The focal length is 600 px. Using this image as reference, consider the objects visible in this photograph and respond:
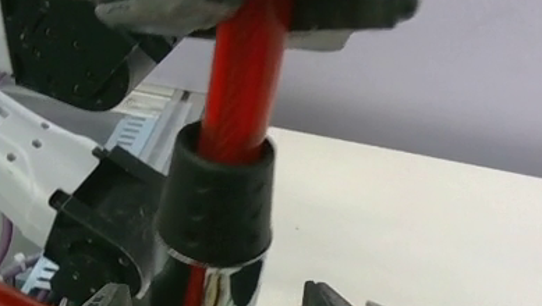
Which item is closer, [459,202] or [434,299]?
[434,299]

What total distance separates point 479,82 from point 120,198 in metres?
0.416

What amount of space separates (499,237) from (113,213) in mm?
378

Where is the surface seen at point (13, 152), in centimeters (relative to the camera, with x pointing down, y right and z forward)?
(-0.1, -15.5, 35.2)

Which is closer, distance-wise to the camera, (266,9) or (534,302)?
(266,9)

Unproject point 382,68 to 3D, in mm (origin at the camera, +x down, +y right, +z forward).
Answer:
(-85, 113, 647)

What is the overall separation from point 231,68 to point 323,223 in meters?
0.477

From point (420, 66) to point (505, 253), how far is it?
20.6cm

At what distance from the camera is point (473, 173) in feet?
2.098

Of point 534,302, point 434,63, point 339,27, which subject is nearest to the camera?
point 339,27

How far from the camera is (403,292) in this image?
1.675 feet

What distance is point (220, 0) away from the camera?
0.268ft

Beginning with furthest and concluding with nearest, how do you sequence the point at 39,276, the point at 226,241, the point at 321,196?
the point at 321,196, the point at 39,276, the point at 226,241

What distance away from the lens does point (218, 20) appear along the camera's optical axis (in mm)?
90

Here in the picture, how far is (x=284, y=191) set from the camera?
0.593 meters

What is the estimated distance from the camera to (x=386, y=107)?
0.675 m

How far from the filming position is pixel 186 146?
11.1 cm

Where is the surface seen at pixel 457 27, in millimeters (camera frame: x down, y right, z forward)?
(-118, 176, 605)

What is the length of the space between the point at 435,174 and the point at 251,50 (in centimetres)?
56.7

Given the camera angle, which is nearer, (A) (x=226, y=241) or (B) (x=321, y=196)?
(A) (x=226, y=241)

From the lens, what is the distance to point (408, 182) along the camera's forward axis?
619mm

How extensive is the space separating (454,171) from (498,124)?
0.241 ft

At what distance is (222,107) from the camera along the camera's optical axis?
0.103 m
